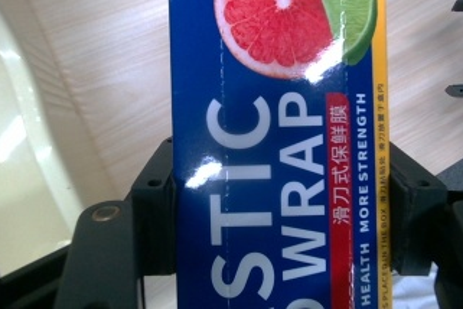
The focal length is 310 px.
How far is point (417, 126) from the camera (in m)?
0.39
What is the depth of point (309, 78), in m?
0.08
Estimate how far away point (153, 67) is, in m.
0.30
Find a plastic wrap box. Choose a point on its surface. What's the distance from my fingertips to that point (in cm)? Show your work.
Where the fingertips would meet: pixel (269, 156), depth ≈ 11.4 cm
Plastic wrap box: pixel (276, 165), depth ≈ 7.8 cm
Forward = object depth − fingertip depth = 7.8 − 11.4 = -3.6 cm
Right of the fingertips ≈ -0.1 cm
Down from the fingertips ≈ 0.0 cm
Total distance = √(forward² + right² + down²) = √((-3.6)² + (-0.1)² + 0.0²) = 3.6 cm
